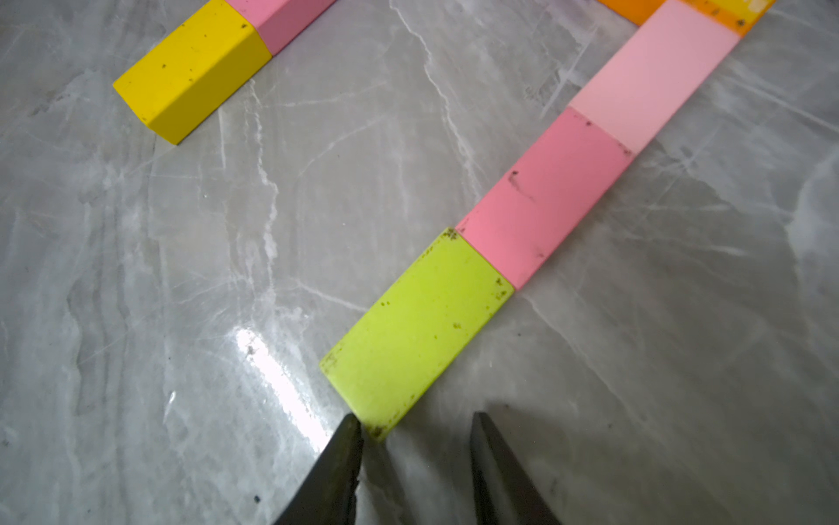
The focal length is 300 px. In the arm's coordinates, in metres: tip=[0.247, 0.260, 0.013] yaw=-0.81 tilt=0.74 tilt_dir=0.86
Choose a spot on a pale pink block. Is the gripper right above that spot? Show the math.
Pale pink block: pixel (642, 86)
Spot straight below the gripper: (420, 425)
Error right in the picture ≈ 0.081 m
Error up in the picture ≈ 0.108 m
Picture right, in the arm's axes = (cos(yaw), sin(yaw)) = (cos(-0.81), sin(-0.81)) = (0.689, -0.724)
Picture up, in the arm's axes = (-sin(yaw), cos(yaw)) = (0.724, 0.689)
Move = error right × picture right + error up × picture up = 0.081 × (0.689, -0.724) + 0.108 × (0.724, 0.689) = (0.134, 0.016) m
Target = tip + move = (0.247, 0.260) + (0.134, 0.016) = (0.381, 0.276) m
Distance to move = √(0.134² + 0.016²) = 0.135 m
Lined up (within 0.02 m)? 0.135 ≥ 0.02, so no
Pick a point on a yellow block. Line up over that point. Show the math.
Yellow block: pixel (196, 68)
Spot straight below the gripper: (420, 425)
Error right in the picture ≈ -0.094 m
Error up in the picture ≈ 0.130 m
Picture right, in the arm's axes = (cos(yaw), sin(yaw)) = (cos(-0.81), sin(-0.81)) = (0.689, -0.724)
Picture up, in the arm's axes = (-sin(yaw), cos(yaw)) = (0.724, 0.689)
Move = error right × picture right + error up × picture up = -0.094 × (0.689, -0.724) + 0.130 × (0.724, 0.689) = (0.029, 0.158) m
Target = tip + move = (0.247, 0.260) + (0.029, 0.158) = (0.276, 0.418) m
Distance to move = √(0.029² + 0.158²) = 0.161 m
Already lined up (within 0.02 m)? 0.161 ≥ 0.02, so no
